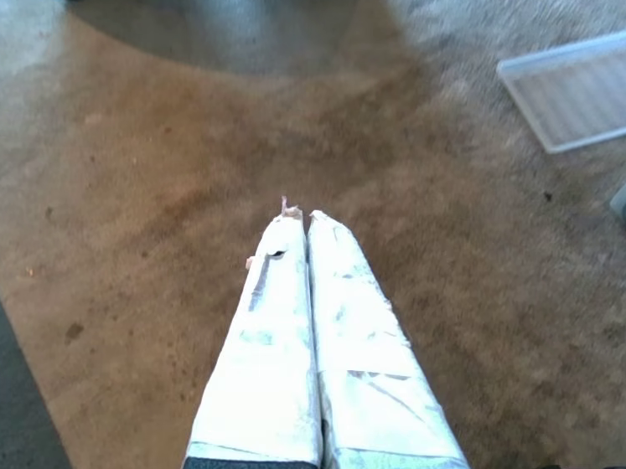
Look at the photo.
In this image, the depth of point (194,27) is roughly 0.928 metres.
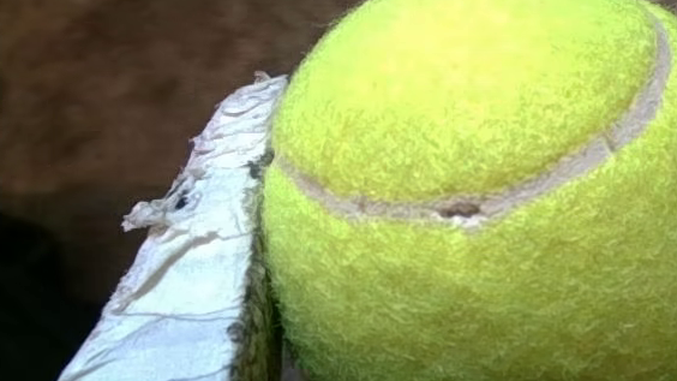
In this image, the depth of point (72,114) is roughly 0.548 metres.
